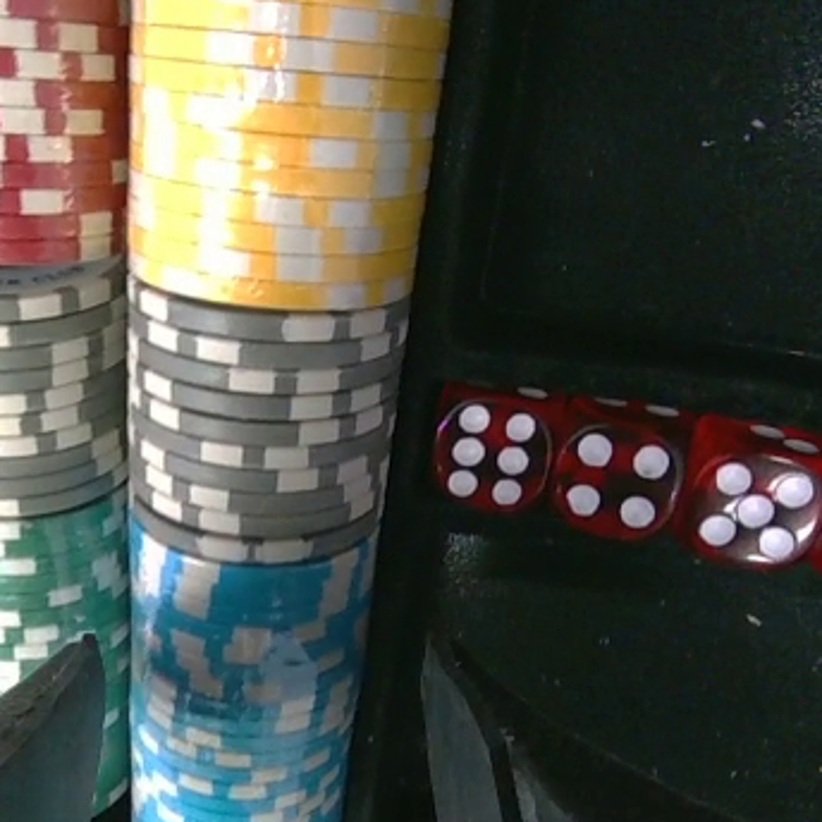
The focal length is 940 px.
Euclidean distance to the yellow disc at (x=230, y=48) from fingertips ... 9 centimetres
